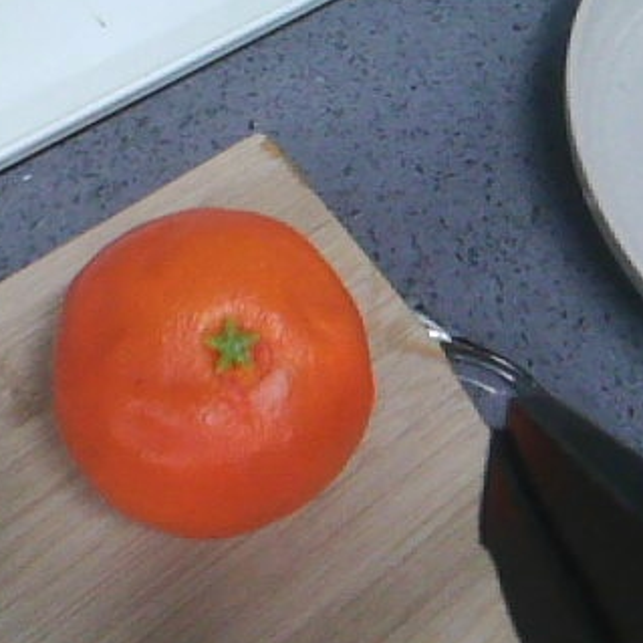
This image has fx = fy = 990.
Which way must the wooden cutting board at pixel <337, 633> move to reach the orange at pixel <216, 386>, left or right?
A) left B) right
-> A
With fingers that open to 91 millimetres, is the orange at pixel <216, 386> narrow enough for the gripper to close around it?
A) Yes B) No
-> A
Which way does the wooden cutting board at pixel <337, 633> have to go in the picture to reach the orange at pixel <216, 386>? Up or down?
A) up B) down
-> A
